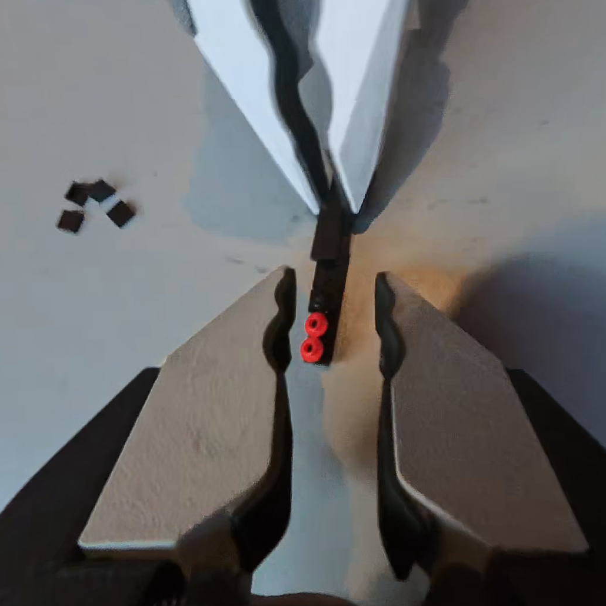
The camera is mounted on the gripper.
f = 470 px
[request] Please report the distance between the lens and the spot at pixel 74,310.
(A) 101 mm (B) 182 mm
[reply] (B)
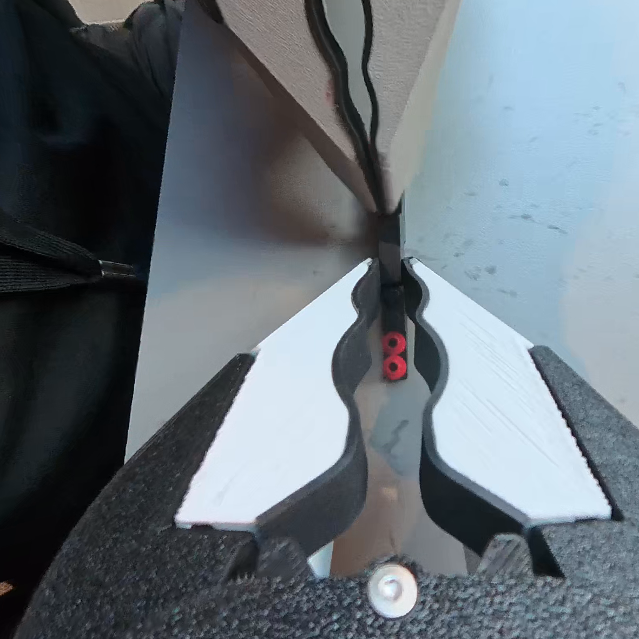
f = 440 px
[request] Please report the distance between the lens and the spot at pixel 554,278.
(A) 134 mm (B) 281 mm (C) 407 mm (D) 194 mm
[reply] (A)
